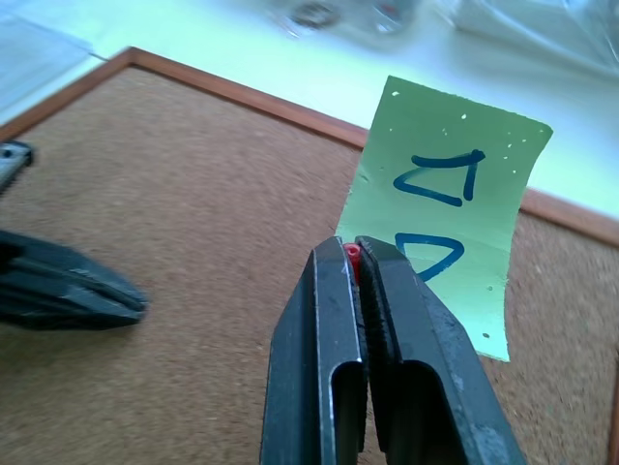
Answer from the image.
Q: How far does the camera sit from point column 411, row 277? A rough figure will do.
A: roughly 3 inches
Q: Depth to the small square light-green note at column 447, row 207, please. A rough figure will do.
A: roughly 5 inches
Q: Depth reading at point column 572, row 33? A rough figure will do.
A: roughly 11 inches
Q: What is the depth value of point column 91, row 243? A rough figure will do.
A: roughly 8 inches
